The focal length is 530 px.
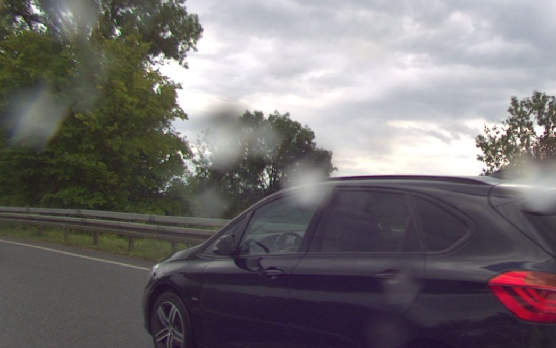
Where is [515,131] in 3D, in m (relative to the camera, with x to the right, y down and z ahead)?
(12.59, -2.19, 26.79)

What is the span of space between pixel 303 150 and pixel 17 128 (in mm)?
21326

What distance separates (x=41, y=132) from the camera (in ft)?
79.9

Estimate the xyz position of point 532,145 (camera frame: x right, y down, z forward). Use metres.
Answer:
(13.15, -1.47, 25.95)

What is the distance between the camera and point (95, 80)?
29074mm

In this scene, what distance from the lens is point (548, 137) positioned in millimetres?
23346

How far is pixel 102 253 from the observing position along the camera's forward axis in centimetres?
1345

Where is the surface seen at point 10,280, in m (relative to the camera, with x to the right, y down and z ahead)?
(-4.45, 1.75, 9.64)

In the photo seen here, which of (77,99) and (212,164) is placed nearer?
(77,99)

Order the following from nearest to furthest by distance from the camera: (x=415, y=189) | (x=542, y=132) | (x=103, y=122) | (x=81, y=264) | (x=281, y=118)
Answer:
(x=415, y=189) → (x=81, y=264) → (x=103, y=122) → (x=542, y=132) → (x=281, y=118)

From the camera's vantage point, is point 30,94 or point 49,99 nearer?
point 49,99

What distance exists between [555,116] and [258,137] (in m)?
21.3

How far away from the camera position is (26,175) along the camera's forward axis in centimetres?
2536

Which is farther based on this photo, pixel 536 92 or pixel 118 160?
pixel 536 92

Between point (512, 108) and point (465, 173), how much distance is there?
28.5 m

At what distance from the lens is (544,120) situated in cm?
2741

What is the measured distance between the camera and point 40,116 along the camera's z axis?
2390 cm

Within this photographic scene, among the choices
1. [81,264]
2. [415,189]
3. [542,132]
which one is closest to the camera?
[415,189]

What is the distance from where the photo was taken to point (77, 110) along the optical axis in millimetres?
24876

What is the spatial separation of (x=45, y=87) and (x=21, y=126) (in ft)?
8.49

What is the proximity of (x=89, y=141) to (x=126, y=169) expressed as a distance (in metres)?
1.89

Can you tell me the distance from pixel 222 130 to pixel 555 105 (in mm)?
24966

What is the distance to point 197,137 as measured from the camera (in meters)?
51.1
